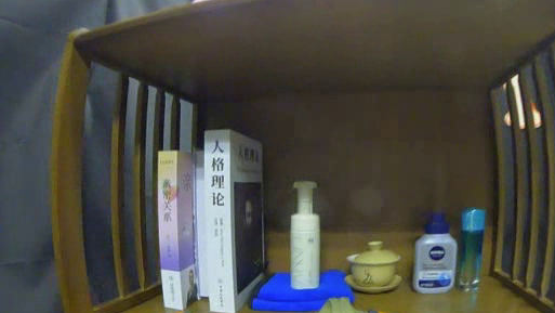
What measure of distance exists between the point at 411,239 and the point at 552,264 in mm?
259

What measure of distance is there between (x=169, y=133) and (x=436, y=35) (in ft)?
1.420

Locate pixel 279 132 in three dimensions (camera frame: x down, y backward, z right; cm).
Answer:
(-4.9, -63.4, 0.4)

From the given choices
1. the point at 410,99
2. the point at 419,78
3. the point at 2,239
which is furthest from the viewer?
the point at 2,239

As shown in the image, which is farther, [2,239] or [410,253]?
[2,239]

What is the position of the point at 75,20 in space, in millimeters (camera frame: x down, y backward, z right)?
(-532, -961, -672)

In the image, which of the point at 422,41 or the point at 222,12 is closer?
the point at 222,12

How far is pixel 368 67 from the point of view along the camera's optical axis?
481 millimetres

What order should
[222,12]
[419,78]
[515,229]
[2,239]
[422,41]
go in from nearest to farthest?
[222,12], [422,41], [515,229], [419,78], [2,239]

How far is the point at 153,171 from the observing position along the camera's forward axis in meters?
0.489

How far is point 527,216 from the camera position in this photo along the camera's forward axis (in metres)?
0.397

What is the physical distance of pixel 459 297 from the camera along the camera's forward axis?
420 mm

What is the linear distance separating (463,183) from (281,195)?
0.317 meters

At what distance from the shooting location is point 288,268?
1.901 ft

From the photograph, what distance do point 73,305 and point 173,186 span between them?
0.210 meters

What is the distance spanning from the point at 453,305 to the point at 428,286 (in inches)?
2.40

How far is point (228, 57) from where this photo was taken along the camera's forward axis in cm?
44.3

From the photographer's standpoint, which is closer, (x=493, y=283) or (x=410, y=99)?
(x=493, y=283)

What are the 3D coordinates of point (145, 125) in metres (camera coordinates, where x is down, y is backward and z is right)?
(-0.054, -0.489, -0.191)

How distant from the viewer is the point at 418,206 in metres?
0.557

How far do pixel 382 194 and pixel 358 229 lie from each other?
7.8cm

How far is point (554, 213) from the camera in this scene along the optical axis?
314 millimetres

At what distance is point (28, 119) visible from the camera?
0.791 metres
